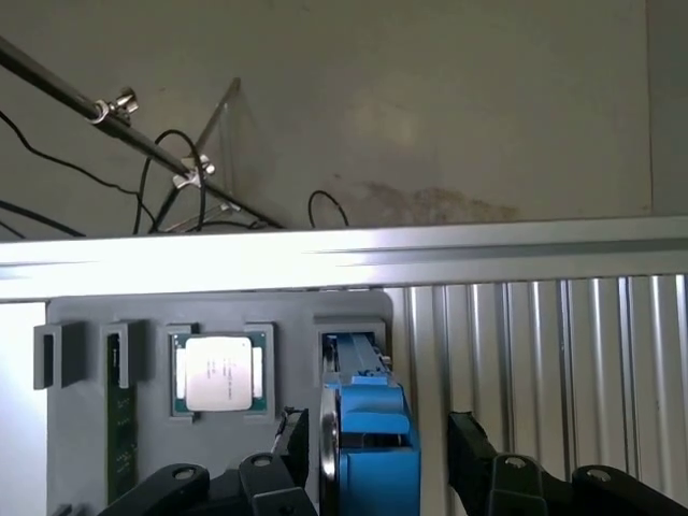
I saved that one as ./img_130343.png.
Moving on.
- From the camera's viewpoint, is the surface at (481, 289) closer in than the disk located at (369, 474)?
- No.
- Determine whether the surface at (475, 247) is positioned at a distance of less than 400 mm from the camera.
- Yes.
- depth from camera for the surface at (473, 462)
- 113 mm.
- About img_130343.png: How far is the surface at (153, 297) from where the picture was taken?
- 253 mm.
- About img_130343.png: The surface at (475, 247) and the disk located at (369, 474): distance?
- 193 mm.
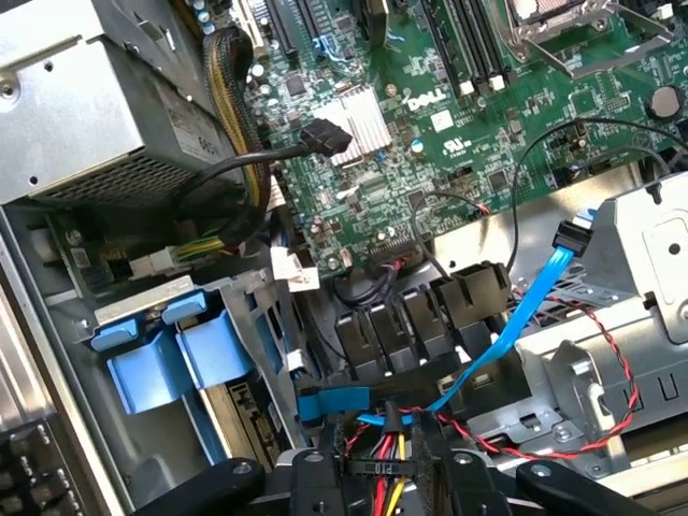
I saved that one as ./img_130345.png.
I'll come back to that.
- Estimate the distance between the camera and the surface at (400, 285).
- 323 mm.
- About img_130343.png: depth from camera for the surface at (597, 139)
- 1146 mm.
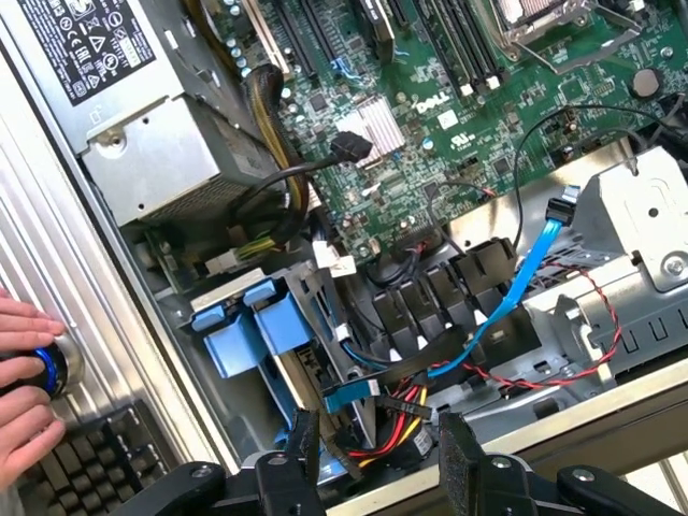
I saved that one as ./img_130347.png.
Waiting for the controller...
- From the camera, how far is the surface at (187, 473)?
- 100 mm.
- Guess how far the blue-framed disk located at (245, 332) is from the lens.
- 234 mm.
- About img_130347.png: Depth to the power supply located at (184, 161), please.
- 214 mm.
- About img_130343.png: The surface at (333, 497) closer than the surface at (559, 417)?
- Yes.
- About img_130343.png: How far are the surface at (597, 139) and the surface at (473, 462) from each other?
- 1288 mm.
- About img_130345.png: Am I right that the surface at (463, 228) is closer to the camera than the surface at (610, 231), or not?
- No.
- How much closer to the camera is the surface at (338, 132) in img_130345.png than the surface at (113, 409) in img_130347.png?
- 174 mm.
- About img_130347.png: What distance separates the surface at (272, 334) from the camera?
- 231 mm.
